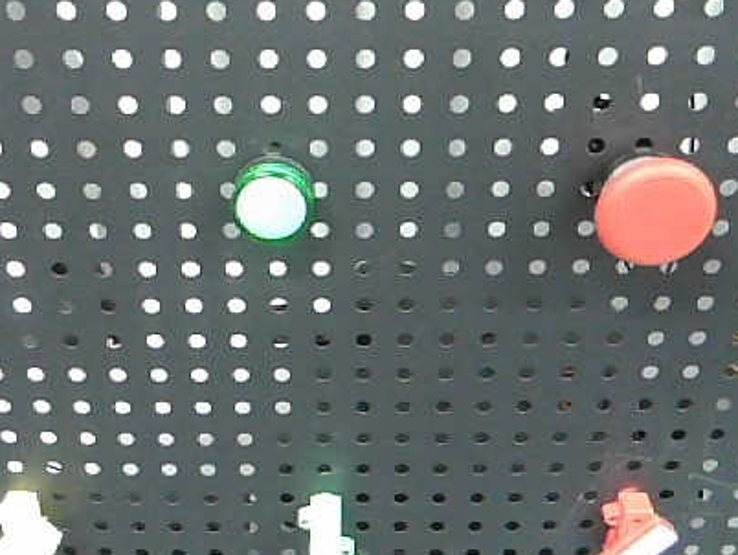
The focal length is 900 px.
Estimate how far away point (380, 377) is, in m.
0.350
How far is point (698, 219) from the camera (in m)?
0.297
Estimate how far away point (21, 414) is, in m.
0.362
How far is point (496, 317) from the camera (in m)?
0.338
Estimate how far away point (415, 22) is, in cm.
29.0
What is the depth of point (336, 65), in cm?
29.6
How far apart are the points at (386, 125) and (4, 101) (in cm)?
12.8
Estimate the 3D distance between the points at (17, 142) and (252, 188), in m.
0.082
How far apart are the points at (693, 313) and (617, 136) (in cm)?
8.1
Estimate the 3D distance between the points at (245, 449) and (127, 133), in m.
0.140
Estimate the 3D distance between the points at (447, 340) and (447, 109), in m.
0.092
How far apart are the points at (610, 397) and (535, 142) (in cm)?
11.6
